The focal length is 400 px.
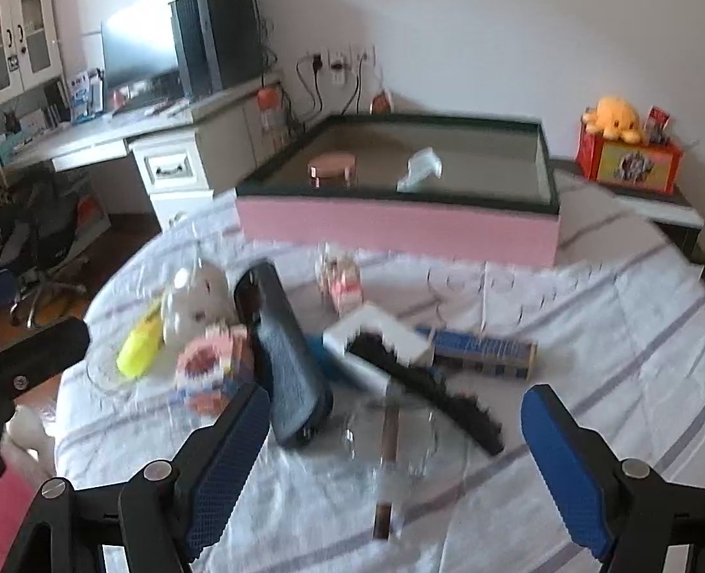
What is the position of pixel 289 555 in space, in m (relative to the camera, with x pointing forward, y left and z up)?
(0.151, 0.032, -0.122)

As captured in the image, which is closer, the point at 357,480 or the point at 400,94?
the point at 357,480

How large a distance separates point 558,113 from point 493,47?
31.7 centimetres

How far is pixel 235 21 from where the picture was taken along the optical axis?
3.510ft

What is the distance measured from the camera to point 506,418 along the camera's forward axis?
0.194 meters

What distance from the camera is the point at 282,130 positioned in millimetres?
1239

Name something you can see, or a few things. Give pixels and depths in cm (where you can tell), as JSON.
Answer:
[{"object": "copper-lidded jar", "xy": [330, 166], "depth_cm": 35.3}, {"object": "black case", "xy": [281, 354], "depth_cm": 22.2}, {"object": "pink tray", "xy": [401, 227], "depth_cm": 31.0}, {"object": "round table", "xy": [627, 296], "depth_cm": 24.6}, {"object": "brush", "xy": [434, 390], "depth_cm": 18.4}, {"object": "white box", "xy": [390, 335]}]

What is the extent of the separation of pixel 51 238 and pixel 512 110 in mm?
1918

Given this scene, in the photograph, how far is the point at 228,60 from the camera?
109.7 cm

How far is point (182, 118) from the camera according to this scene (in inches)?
38.25

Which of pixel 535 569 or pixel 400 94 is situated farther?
pixel 400 94

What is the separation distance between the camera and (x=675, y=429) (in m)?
0.158

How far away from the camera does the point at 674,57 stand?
834 mm

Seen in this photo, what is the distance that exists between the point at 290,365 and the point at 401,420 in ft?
0.218

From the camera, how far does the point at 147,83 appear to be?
145.9cm

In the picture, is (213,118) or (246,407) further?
(213,118)

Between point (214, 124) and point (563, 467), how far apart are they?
3.950ft

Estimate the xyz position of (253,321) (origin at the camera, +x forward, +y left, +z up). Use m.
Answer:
(0.253, 0.064, -0.022)
